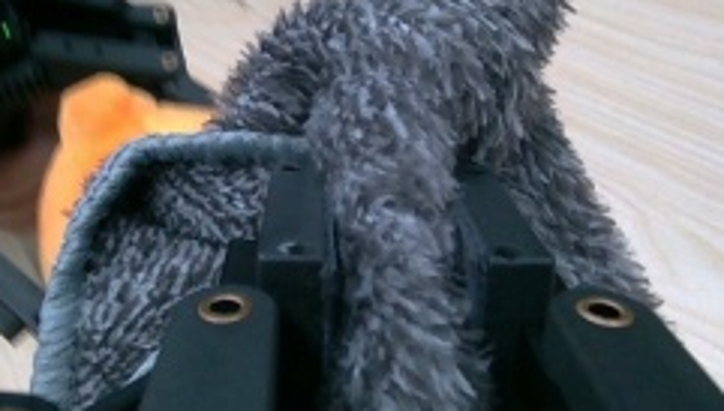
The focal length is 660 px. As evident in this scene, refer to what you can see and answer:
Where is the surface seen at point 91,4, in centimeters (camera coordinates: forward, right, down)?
(20.6, -9.0, -6.7)

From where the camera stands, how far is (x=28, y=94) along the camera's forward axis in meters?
0.198

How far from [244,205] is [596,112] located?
252 millimetres

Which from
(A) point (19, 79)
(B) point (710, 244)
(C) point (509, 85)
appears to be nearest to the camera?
(C) point (509, 85)

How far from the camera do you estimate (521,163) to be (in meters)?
0.107

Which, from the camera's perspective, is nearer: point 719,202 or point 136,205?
point 136,205

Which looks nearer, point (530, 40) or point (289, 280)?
point (289, 280)

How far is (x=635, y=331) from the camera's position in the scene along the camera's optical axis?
0.070 m

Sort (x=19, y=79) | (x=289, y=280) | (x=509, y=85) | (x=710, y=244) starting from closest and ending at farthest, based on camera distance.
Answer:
(x=289, y=280) < (x=509, y=85) < (x=19, y=79) < (x=710, y=244)

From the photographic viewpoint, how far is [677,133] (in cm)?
29.8

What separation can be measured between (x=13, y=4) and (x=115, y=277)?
0.147 metres

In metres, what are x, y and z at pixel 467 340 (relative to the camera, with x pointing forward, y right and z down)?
(0.080, 0.012, 0.016)

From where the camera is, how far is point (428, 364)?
75 mm

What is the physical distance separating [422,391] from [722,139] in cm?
26.8

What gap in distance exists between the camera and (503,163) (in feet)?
0.339

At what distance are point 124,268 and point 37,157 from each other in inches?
5.47

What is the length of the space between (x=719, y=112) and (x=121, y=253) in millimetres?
286

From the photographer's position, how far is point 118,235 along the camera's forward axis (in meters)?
0.107

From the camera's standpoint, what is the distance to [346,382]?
0.078 m

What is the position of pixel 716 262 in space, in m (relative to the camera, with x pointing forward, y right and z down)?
(0.248, 0.128, 0.020)

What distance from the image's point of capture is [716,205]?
10.49 inches

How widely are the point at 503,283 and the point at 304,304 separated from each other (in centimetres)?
2.3
